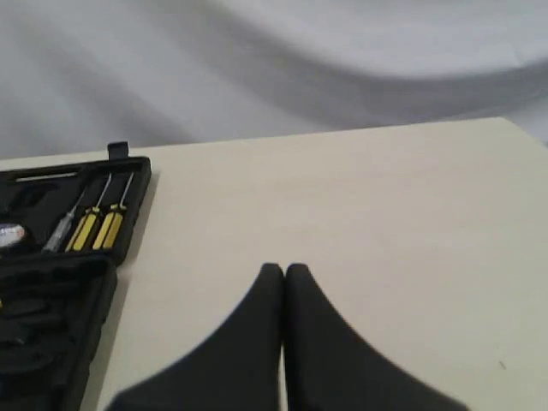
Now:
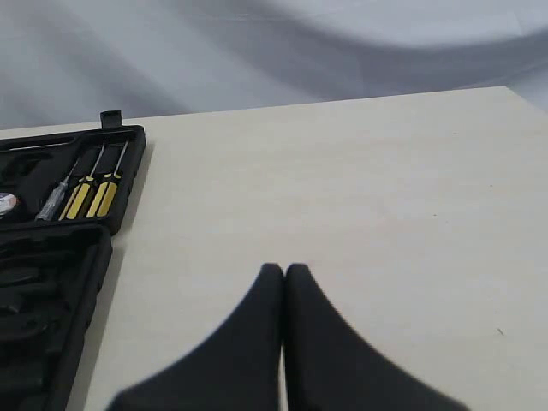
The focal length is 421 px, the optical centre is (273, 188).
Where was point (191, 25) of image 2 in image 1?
[196, 58]
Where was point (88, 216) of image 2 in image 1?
[94, 247]
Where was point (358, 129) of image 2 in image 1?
[359, 159]
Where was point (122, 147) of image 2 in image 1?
[128, 178]
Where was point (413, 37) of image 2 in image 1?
[412, 68]
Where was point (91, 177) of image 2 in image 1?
[97, 208]
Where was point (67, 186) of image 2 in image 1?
[73, 217]
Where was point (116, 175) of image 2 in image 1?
[122, 205]
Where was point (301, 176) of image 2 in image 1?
[304, 206]
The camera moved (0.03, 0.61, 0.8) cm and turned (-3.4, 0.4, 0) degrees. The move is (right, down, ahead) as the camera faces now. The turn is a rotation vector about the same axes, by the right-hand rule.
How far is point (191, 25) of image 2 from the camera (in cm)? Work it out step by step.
Same point in image 1: (196, 58)
Lens distortion: small
Without the rotation = (196, 58) rotated by (3.4, -0.4, 0) degrees = (191, 30)
Shift in y = 30 - 25 = 5 px, too small to triangulate
Estimated depth: about 90.4 cm
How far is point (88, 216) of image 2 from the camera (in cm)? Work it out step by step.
Same point in image 1: (94, 247)
Lens distortion: small
Without the rotation = (94, 247) rotated by (3.4, -0.4, 0) degrees = (92, 222)
Shift in y = 222 - 216 = 6 px, too small to triangulate
Estimated depth: about 42.3 cm
